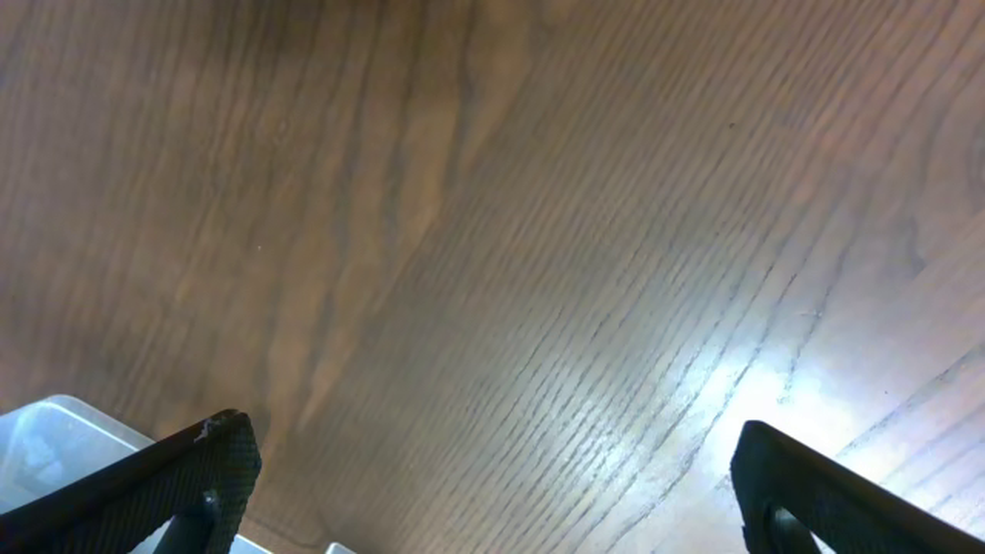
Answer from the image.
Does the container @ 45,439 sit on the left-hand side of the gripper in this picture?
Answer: yes
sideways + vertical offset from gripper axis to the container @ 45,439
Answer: Shift 236 millimeters left and 118 millimeters down.
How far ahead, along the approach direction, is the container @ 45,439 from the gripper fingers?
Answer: 129 millimeters or so.
